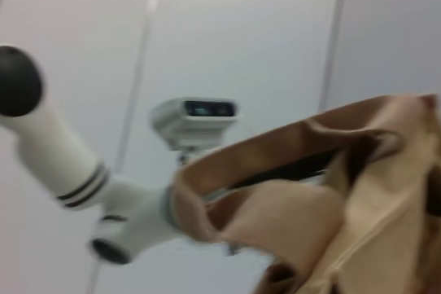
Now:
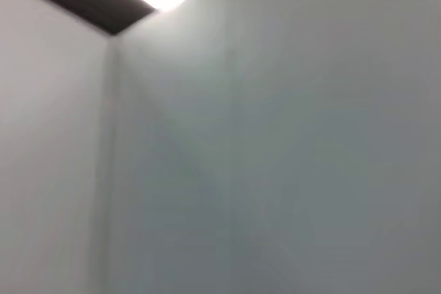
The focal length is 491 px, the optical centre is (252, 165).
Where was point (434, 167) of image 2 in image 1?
out of view
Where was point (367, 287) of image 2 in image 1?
out of view
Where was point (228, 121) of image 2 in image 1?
out of view
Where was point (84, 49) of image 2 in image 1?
out of view
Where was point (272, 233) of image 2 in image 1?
out of view
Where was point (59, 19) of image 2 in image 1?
out of view
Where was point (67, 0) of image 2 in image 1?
out of view
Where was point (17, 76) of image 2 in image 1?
out of view
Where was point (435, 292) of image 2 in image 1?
out of view
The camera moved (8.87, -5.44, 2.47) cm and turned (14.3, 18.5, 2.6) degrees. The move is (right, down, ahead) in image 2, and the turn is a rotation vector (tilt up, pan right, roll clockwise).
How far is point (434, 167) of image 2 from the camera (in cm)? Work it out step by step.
Match in image 1: out of view, so can't triangulate
Depth by eye ≈ 46.2 cm
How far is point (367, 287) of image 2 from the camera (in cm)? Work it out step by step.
Match in image 1: out of view, so can't triangulate
Depth by eye ≈ 48.4 cm
